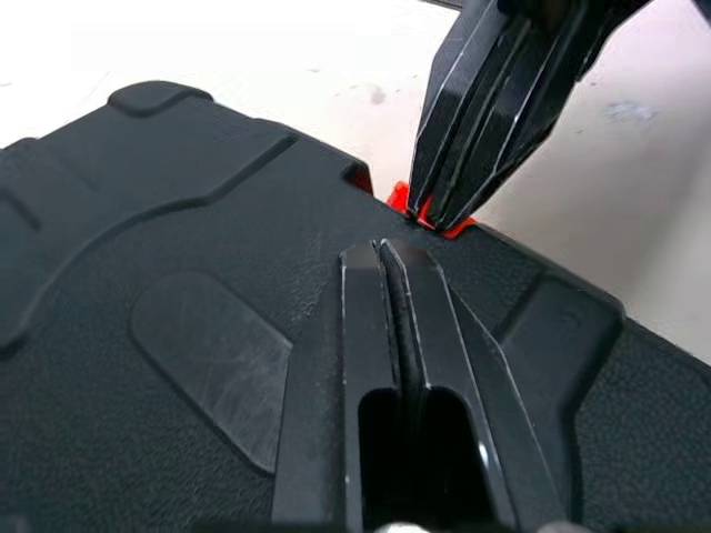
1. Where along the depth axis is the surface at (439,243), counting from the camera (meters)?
Roughly 0.115 meters
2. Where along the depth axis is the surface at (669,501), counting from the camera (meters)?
Roughly 0.072 meters
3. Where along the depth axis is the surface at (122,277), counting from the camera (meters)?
Roughly 0.112 meters
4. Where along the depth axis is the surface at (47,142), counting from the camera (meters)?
Roughly 0.166 meters
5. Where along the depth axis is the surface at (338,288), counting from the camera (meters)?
Roughly 0.074 meters
